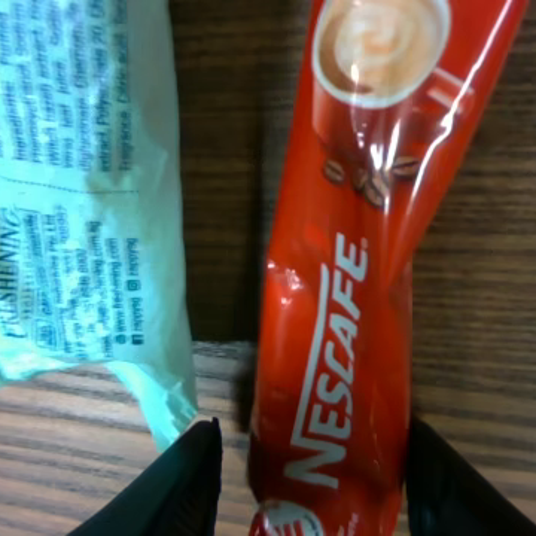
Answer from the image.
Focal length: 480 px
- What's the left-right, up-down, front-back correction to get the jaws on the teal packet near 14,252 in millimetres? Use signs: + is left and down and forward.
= (41, -45, -10)
